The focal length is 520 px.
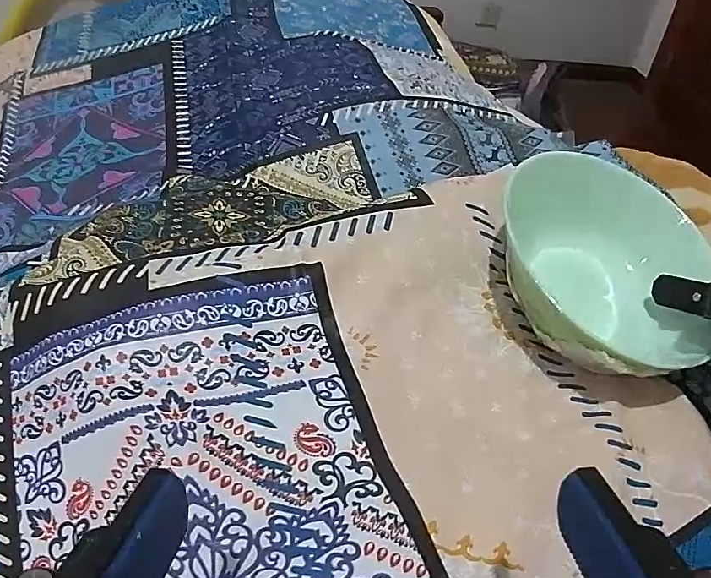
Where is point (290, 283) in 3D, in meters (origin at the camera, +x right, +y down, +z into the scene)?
(-0.032, -0.003, 0.251)

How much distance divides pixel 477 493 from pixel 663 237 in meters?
0.200

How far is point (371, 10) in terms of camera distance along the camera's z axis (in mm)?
599

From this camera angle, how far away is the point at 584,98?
1817 mm

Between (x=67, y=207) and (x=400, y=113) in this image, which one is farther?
(x=400, y=113)

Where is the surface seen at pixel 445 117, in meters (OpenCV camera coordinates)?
(0.077, -0.151, 0.433)

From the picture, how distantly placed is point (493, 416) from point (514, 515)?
0.048m

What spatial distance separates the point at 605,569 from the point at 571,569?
0.111 metres

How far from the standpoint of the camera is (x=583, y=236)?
297 millimetres

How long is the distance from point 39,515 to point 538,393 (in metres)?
0.236

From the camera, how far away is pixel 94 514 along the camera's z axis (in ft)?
0.579

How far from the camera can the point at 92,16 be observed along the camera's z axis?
554 millimetres

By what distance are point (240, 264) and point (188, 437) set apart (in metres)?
0.090

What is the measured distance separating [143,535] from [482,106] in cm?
48.5

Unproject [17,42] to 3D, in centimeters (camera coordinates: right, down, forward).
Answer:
(-46.0, -34.6, 53.9)

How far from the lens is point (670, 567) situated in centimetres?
6.9

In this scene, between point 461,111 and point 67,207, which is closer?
point 67,207

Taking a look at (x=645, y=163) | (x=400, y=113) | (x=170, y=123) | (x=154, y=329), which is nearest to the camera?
(x=154, y=329)

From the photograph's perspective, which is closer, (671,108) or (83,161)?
(83,161)

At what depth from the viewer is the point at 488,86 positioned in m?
1.315

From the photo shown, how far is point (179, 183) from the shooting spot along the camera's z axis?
1.283 ft

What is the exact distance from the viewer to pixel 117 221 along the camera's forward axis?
0.322 m

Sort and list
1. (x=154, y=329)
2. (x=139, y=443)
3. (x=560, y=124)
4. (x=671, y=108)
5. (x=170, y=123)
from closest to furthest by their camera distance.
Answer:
(x=139, y=443) → (x=154, y=329) → (x=170, y=123) → (x=560, y=124) → (x=671, y=108)
